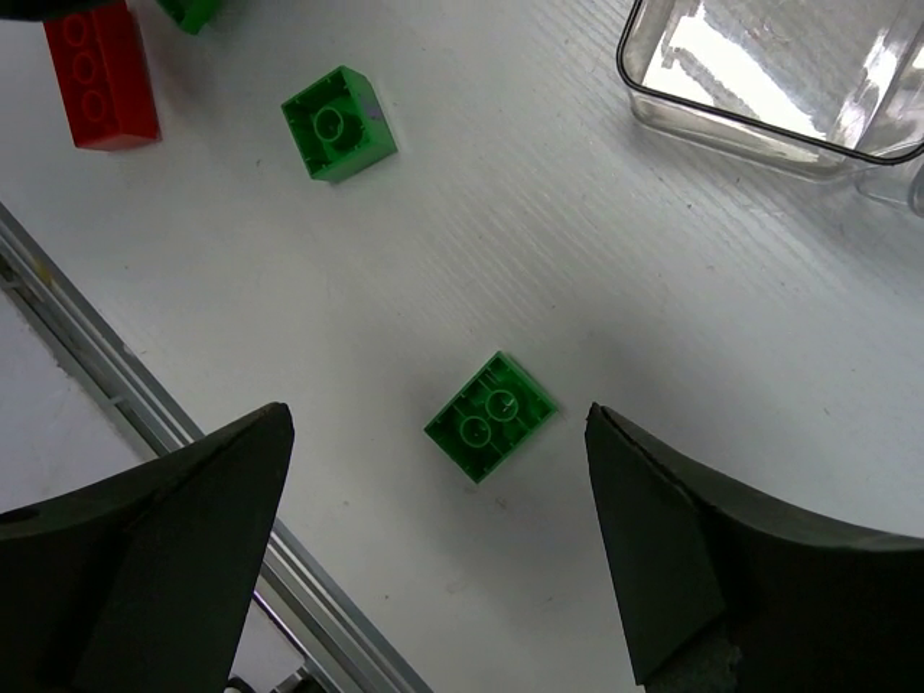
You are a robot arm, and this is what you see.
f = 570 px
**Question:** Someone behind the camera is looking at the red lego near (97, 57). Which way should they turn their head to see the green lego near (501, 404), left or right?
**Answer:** right

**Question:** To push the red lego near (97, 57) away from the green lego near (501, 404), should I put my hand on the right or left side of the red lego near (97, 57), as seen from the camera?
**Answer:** right

